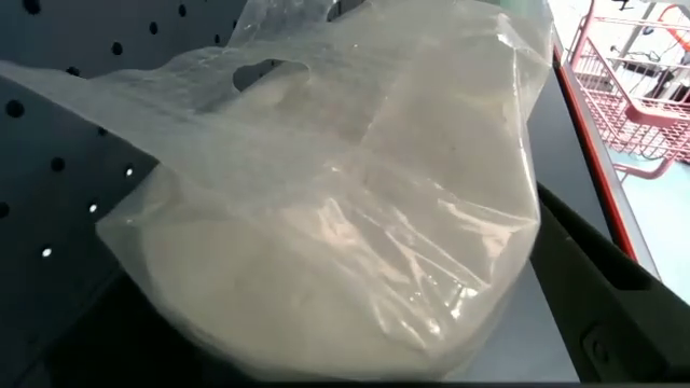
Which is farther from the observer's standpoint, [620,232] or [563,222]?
[620,232]

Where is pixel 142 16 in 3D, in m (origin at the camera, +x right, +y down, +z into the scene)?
(-0.107, -0.098, 0.187)

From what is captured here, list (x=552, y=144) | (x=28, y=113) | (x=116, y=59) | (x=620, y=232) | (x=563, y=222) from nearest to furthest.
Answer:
1. (x=563, y=222)
2. (x=28, y=113)
3. (x=116, y=59)
4. (x=620, y=232)
5. (x=552, y=144)

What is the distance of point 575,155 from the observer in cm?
31.4

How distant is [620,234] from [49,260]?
0.34m

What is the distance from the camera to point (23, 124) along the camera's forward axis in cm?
13.7

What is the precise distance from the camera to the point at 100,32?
166 millimetres

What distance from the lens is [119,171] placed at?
182 millimetres

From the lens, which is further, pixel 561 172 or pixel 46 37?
pixel 561 172

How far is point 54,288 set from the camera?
16.0 centimetres

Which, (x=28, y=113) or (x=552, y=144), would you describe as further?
(x=552, y=144)

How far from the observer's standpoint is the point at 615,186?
28.5 cm

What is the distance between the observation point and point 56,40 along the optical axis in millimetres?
147

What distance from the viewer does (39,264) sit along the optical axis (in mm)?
151

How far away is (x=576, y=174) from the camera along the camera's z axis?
0.976 ft

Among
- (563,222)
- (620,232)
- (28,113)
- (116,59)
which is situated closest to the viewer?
(563,222)

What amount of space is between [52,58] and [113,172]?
2.21 inches

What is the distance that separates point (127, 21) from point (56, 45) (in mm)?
43

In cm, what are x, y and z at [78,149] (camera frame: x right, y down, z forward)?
(-12.0, -2.3, 16.0)

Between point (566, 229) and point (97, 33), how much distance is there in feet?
0.68

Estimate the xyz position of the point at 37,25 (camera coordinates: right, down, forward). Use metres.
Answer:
(-0.120, -0.069, 0.138)

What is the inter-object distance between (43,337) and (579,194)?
1.155 ft

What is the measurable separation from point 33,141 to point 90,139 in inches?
0.95
